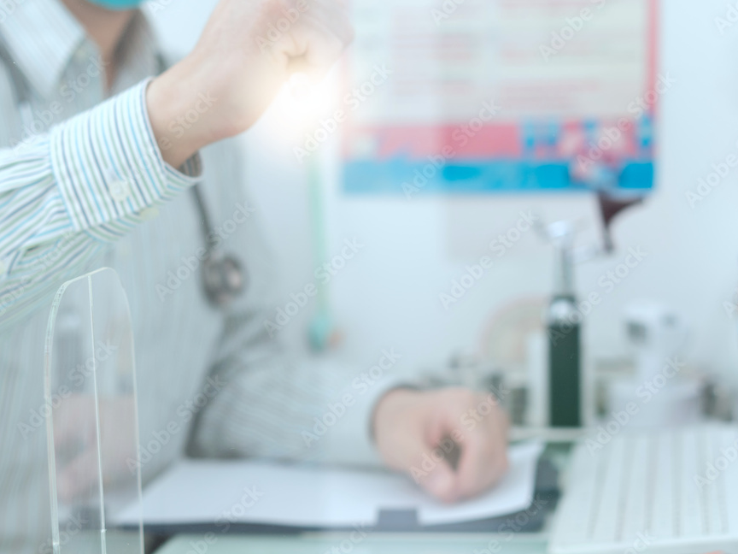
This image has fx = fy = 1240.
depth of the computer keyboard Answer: 97.7 centimetres.
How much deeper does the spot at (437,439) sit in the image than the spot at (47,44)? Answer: 21.5 centimetres.
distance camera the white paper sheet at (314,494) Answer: 104.2 centimetres.
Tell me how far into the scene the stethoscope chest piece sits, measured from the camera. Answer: 117.6 centimetres.
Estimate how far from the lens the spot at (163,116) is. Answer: 74.8 centimetres.
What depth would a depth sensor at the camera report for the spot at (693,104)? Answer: 131.4 centimetres.
